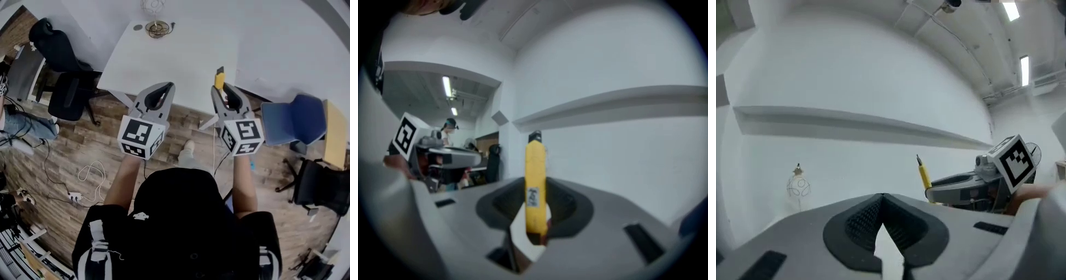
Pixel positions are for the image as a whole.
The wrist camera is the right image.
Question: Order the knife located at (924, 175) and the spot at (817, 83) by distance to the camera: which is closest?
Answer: The knife located at (924, 175) is closest.

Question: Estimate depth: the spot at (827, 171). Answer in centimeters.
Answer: The spot at (827, 171) sits about 56.8 cm away.

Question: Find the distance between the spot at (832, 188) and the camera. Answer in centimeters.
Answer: Estimated at 56.2 cm.

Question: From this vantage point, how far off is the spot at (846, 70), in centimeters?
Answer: Its depth is about 58.0 cm.

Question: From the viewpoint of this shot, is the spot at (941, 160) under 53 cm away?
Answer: no

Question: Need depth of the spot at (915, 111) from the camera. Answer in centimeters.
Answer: Estimated at 80.2 cm.

